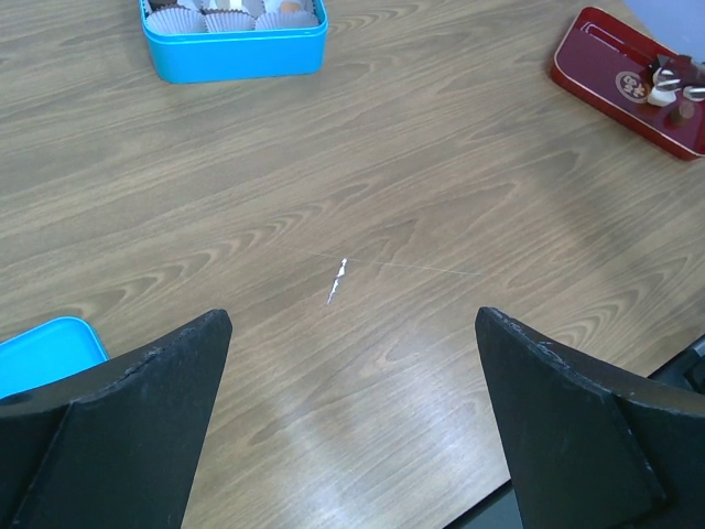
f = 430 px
Would light from a torch held at the small white scrap at (342, 272) have to travel right or left across the picture to reach the blue lid at (60, 347)?
(A) left
(B) right

(A) left

To slide the small white scrap at (342, 272) away from the blue lid at (60, 347), which way should I push it, right or left, from the camera's view?
(A) right
(B) left

(A) right

